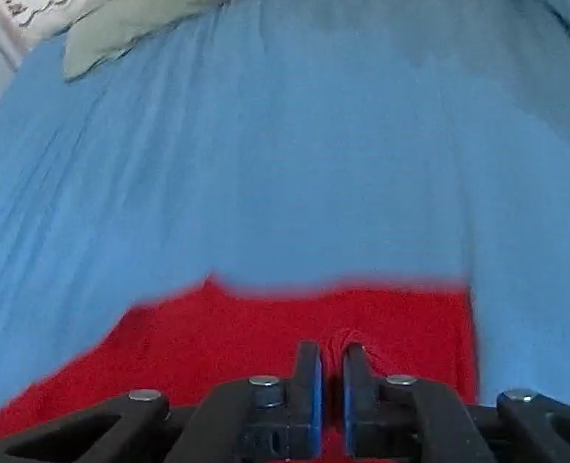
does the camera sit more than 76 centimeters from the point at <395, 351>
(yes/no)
no
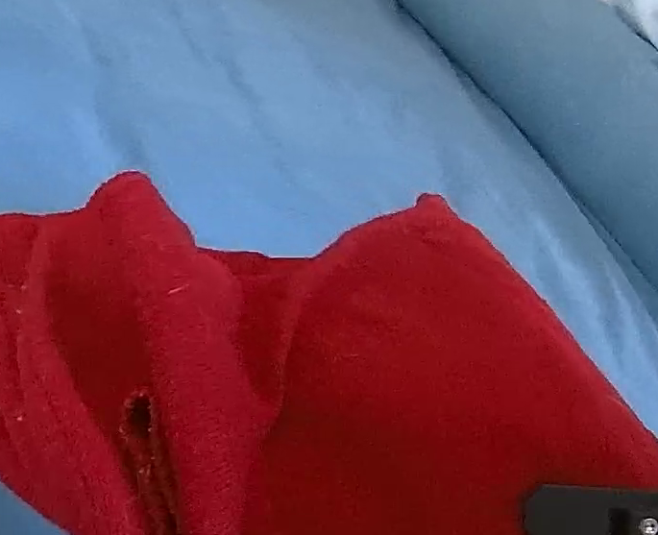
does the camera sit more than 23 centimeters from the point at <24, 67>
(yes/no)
yes
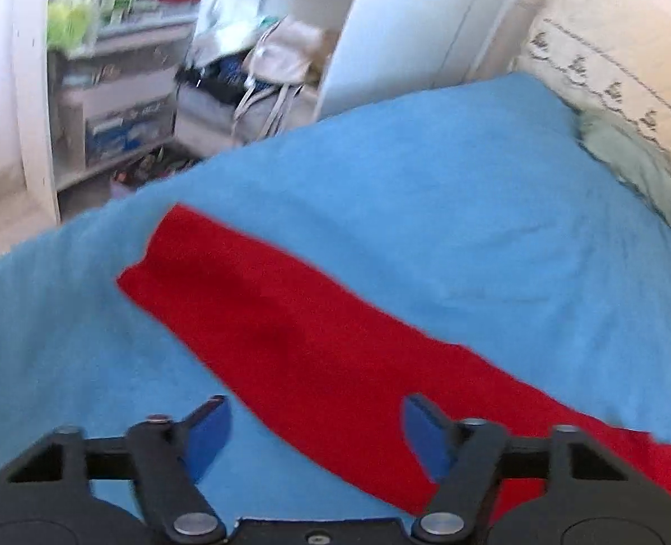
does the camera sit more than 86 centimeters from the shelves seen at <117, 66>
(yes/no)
no
